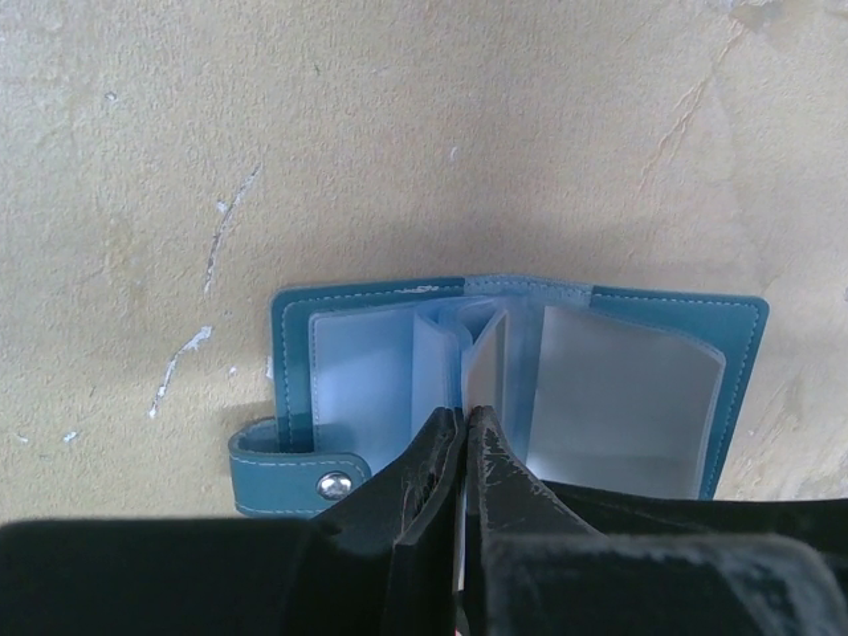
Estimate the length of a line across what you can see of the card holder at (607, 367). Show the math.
True size ≈ 15.5 cm
Edge pixels: (275, 401), (748, 379)
Size in the image = √((748 − 275)² + (401 − 379)²) = 474 px
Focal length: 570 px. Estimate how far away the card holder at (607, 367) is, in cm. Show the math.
Distance from the camera = focal length × true size ÷ size in the image = 570 × 15.5 ÷ 474 = 18.6 cm
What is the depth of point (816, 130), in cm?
22.0
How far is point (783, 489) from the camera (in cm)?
31.0
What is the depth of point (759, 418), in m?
0.28
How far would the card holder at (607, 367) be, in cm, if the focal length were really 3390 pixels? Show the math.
Distance from the camera = focal length × true size ÷ size in the image = 3390 × 15.5 ÷ 474 = 110.9 cm
